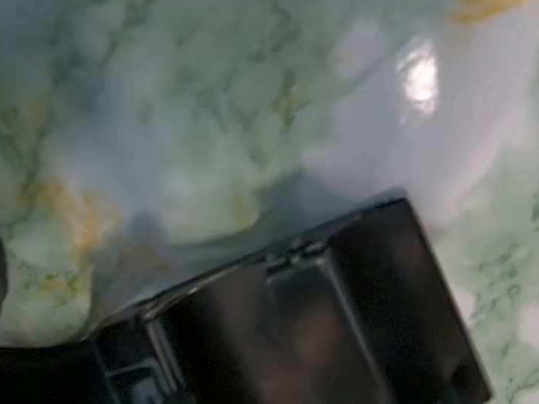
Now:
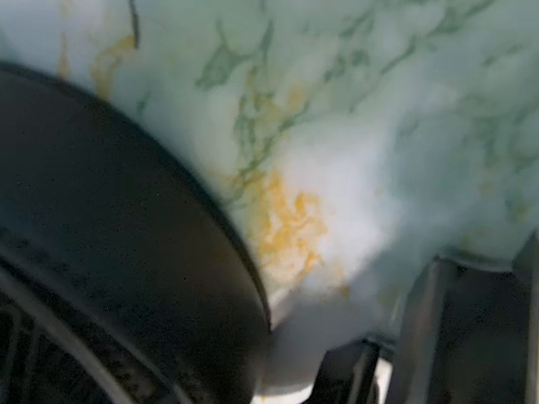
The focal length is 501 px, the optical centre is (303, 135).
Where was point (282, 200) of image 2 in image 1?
[72, 203]
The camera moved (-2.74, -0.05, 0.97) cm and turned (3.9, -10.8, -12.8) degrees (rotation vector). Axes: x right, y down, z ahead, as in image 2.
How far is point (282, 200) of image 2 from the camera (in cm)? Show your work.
In image 1: (72, 203)
Lens distortion: small
With the camera's turn undone = (72, 203) rotated by (-3.9, 10.8, 12.8) degrees = (164, 192)
Parallax in x = 164 - 282 = -118 px
Pixels from centre = 164 - 303 = -139 px
Depth = (focal length * move right - pixels from centre * move ahead) / parallax = (501 * (-2.74) - (-139) * 0.97) / (-118) = (-1372.74 - (-134.83)) / (-118) = -1237.91 / (-118) = 10.5 cm
